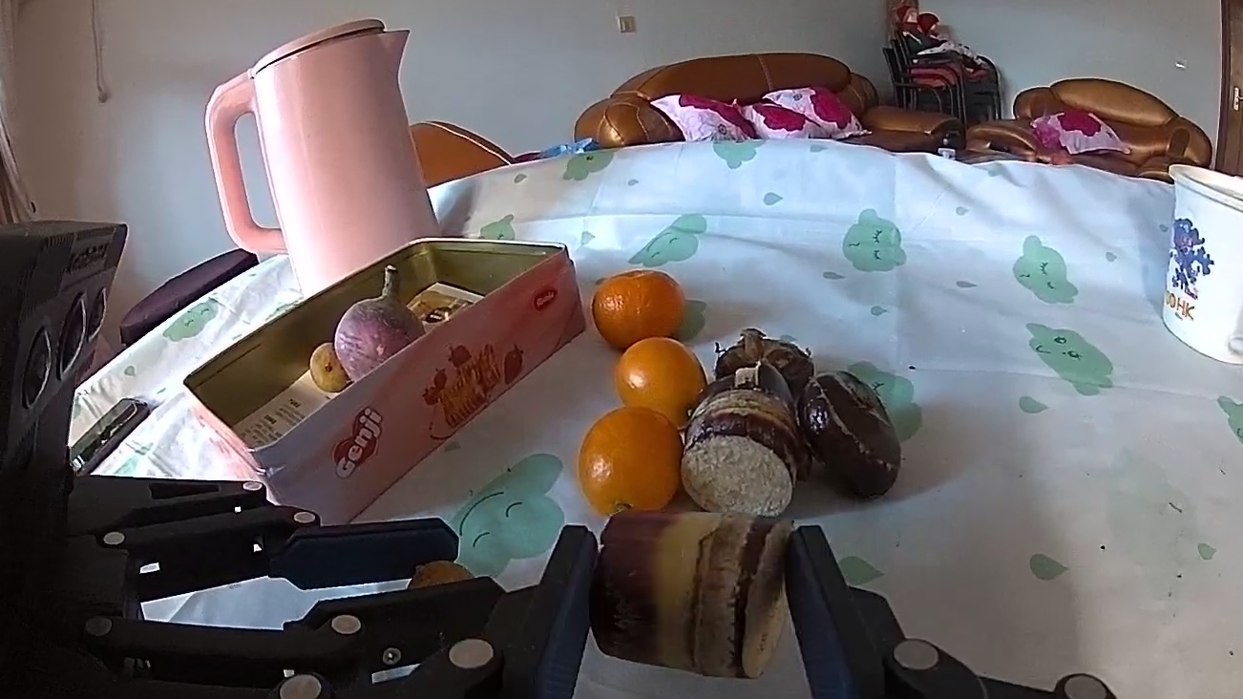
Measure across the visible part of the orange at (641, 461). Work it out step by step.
Actual size: about 3.4 cm
Edge pixels: (579, 461), (680, 461)
Size in the image = 680 - 579 = 101 px
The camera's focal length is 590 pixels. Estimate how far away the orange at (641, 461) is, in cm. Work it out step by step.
Depth = focal length * actual size / size in the image = 590 * 3.4 / 101 = 19.9 cm
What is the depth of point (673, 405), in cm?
22.4
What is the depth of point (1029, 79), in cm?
318.6
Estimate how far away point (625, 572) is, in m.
0.110
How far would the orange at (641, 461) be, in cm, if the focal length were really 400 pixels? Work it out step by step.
Depth = focal length * actual size / size in the image = 400 * 3.4 / 101 = 13.5 cm
